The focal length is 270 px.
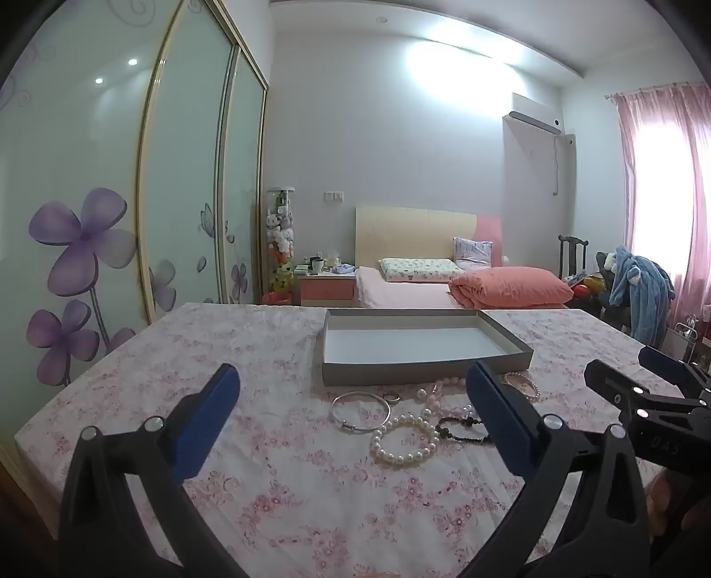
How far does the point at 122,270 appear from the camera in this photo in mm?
669

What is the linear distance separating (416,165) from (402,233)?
67.3 cm

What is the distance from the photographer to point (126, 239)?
678mm

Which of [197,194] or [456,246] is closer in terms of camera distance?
[197,194]

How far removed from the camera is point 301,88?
2.066 meters

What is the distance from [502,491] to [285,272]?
7.376 feet

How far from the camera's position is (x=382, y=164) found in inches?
91.04

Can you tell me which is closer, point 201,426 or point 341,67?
point 201,426

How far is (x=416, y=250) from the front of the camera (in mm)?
2457

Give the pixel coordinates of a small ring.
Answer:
[392,396]

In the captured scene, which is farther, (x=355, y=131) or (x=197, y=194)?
(x=355, y=131)

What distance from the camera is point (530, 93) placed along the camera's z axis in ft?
6.889

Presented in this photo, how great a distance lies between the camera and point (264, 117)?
2.118m

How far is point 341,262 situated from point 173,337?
2123 mm

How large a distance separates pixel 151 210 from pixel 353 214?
180.6 centimetres

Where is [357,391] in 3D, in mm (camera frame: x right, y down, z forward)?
(4, 130, 333)

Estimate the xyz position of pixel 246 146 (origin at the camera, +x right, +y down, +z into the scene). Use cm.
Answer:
(-86.3, -114.8, 184.8)

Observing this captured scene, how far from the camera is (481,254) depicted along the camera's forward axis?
2371mm

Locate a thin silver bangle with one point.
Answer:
(359, 411)
